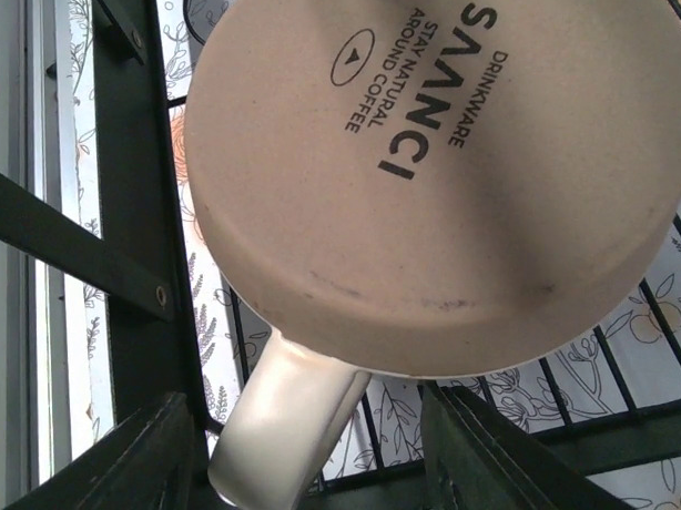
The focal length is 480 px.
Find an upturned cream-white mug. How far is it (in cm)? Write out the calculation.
Position in the image: (439, 177)
Edge pixels: (206, 243), (660, 243)
Size in the image = 660 - 206 = 454 px
Physical size ≈ 7.0 cm
Distance = focal length × physical size / size in the image = 480 × 7.0 / 454 = 7.4 cm
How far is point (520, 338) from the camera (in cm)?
7.0
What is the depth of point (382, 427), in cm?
15.8
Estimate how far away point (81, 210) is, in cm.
21.4
